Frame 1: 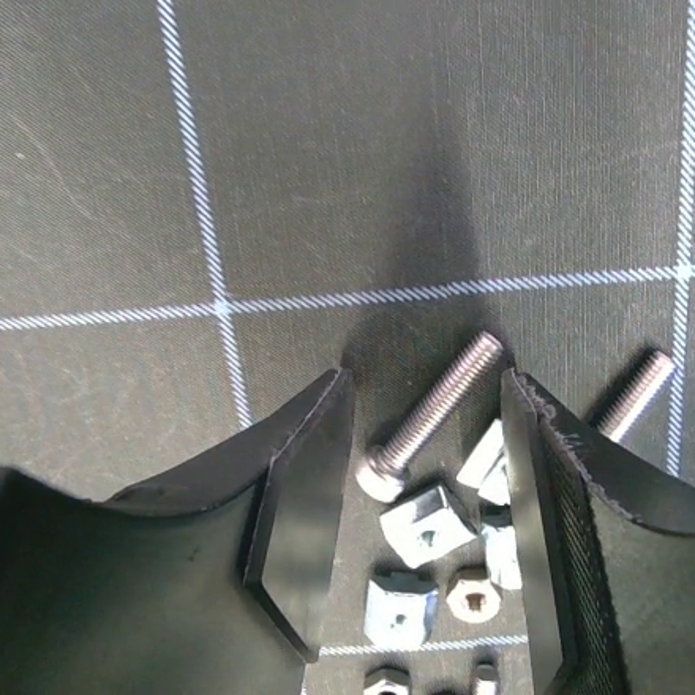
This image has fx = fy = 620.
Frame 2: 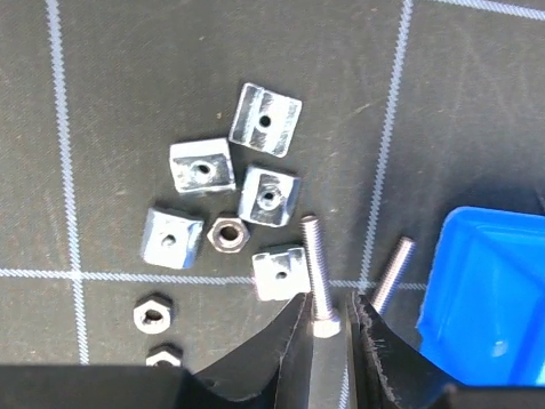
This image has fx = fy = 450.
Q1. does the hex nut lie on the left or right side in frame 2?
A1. Left

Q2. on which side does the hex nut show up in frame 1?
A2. Right

